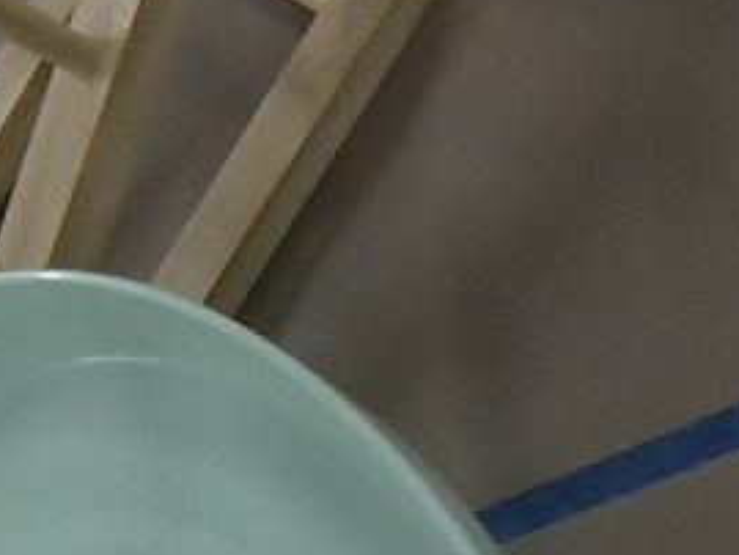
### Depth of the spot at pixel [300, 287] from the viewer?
Close to 0.358m.

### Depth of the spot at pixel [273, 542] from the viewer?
Close to 0.201m.

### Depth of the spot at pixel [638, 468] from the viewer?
Close to 0.294m.

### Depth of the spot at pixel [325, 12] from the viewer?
Close to 0.354m.

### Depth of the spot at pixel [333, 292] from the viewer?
Close to 0.352m.

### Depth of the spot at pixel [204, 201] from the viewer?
Close to 0.360m.

